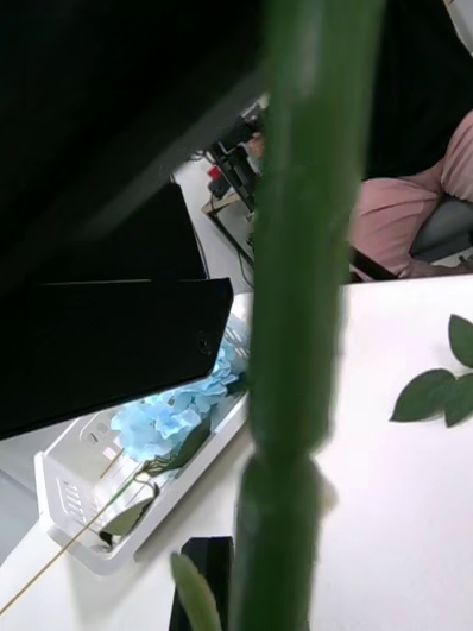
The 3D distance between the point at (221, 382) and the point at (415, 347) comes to twenty-six centimetres.
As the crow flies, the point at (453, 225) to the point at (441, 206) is six centimetres.
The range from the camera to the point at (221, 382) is sixty-five centimetres.
